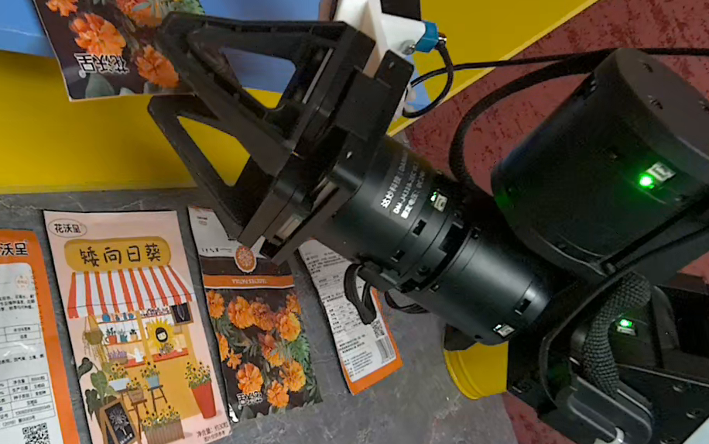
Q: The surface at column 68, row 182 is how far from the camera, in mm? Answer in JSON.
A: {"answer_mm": 339}
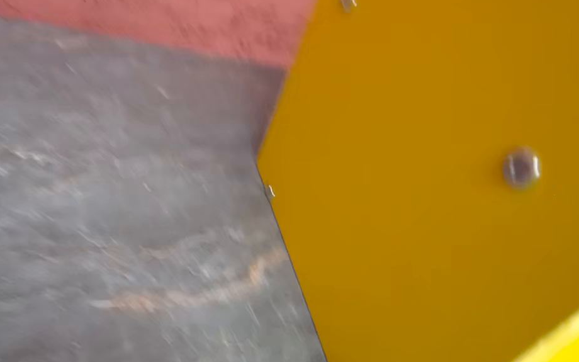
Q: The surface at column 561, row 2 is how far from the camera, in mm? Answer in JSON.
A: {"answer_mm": 139}
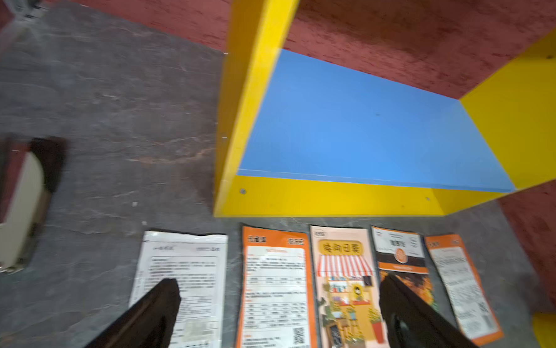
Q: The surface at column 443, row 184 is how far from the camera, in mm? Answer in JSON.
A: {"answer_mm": 303}
